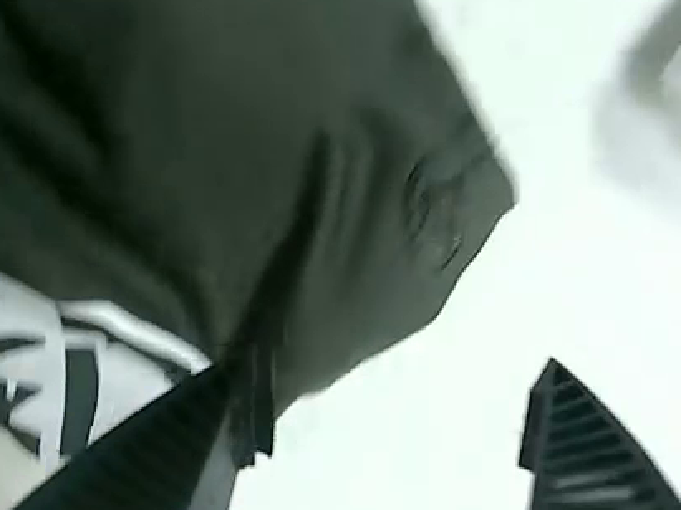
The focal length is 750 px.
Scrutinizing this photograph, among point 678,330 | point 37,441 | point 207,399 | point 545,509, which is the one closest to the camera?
point 545,509

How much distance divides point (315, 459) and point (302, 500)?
13 mm

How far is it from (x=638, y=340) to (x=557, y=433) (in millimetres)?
163

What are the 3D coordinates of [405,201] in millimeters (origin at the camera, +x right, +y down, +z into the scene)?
(19, -16, 229)

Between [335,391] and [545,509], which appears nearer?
[545,509]

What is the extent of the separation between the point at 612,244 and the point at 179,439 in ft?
0.622

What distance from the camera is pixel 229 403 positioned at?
0.383 feet

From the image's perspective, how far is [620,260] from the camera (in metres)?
0.256

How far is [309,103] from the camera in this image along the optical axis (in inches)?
8.75

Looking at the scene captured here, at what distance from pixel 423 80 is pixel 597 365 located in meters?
0.109

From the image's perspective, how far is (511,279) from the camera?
25.0 cm

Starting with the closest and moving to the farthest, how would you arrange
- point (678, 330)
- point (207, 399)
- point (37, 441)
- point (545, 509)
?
point (545, 509) < point (207, 399) < point (37, 441) < point (678, 330)

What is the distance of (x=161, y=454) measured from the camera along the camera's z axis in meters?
0.102

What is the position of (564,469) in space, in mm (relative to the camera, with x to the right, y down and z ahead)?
(29, 28, 100)

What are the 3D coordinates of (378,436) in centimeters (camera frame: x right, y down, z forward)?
(1.2, 5.8, 24.0)

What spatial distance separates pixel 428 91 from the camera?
235 mm

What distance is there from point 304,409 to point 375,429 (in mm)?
24

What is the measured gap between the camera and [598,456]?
4.07 inches

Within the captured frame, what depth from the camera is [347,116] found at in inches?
8.86

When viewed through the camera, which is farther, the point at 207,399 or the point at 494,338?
the point at 494,338

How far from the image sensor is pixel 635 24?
0.261 metres

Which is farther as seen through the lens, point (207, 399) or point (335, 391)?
point (335, 391)

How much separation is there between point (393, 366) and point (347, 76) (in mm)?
92
